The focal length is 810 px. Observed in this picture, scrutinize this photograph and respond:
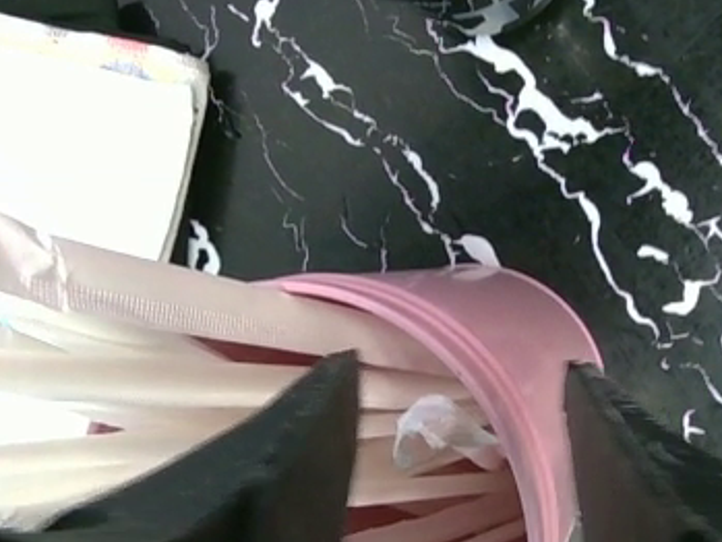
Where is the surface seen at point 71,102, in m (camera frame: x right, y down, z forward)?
(-0.115, -0.068, 0.343)

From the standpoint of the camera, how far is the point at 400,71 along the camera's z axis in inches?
12.81

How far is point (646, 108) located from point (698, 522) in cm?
24.5

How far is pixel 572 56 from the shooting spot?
0.299 metres

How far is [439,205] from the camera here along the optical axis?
320 millimetres

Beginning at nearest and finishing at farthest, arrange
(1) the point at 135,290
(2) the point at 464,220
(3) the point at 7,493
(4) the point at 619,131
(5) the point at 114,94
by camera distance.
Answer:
(1) the point at 135,290, (3) the point at 7,493, (4) the point at 619,131, (2) the point at 464,220, (5) the point at 114,94

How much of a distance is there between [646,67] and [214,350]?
0.201 metres

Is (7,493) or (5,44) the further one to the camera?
(5,44)

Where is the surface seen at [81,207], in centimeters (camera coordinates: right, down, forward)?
(-11.2, -2.6, 34.7)

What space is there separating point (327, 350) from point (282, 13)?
21.1 centimetres

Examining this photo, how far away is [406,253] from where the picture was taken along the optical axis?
0.326m

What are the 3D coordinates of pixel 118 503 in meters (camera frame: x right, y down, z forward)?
(-0.024, 0.023, 0.083)

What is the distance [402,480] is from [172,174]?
17.3cm

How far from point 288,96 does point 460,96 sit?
74mm

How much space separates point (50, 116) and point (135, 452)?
21.7 centimetres

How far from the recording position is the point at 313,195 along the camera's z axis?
0.341 m

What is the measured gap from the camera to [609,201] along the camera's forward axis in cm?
29.5

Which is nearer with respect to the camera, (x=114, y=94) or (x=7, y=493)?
(x=7, y=493)

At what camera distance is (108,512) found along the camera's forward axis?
8.1 centimetres

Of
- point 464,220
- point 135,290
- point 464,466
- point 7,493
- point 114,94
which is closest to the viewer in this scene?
point 135,290

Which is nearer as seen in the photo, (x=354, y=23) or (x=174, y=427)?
(x=174, y=427)

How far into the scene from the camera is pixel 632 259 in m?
0.292

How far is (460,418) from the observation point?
232 millimetres
